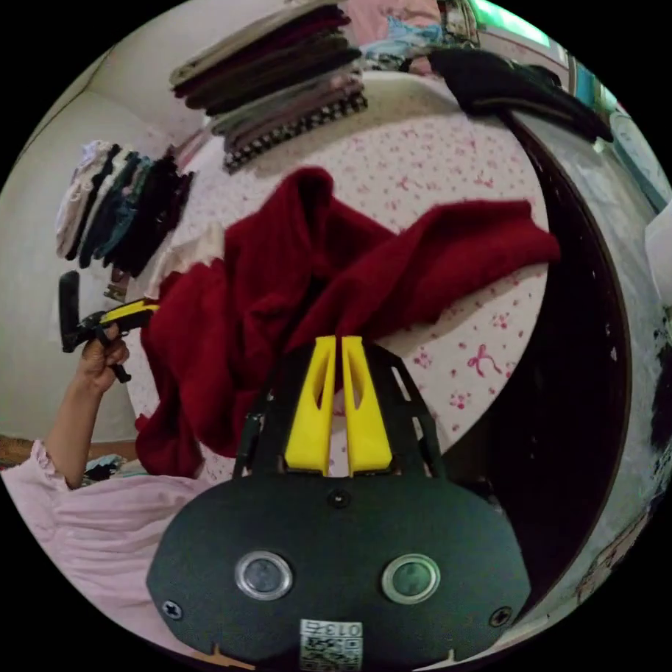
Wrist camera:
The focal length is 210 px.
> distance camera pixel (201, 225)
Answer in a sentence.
The camera sees pixel (201, 225) at a depth of 380 mm.
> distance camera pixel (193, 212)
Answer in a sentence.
The camera sees pixel (193, 212) at a depth of 420 mm.
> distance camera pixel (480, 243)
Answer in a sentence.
The camera sees pixel (480, 243) at a depth of 152 mm.
